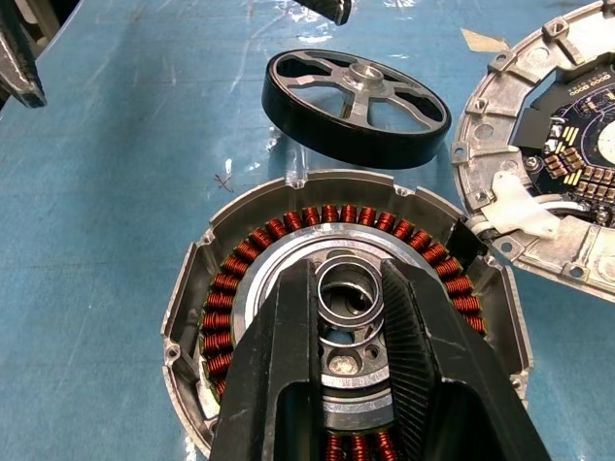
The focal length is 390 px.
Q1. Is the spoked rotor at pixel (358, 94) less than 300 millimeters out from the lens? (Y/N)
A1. Y.

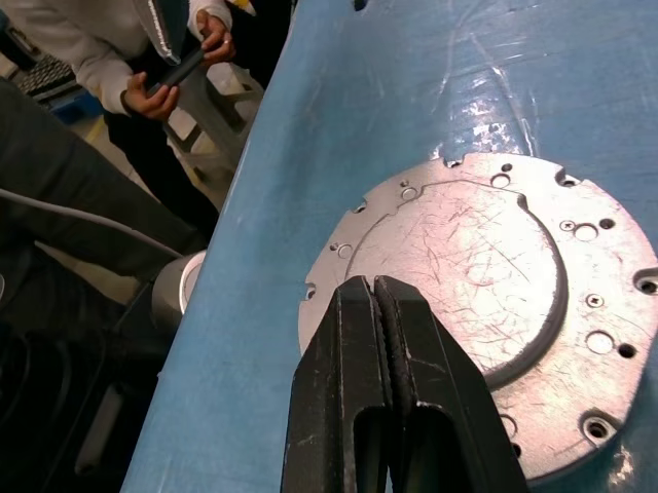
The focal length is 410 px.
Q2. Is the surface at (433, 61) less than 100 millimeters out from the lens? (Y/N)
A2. N.

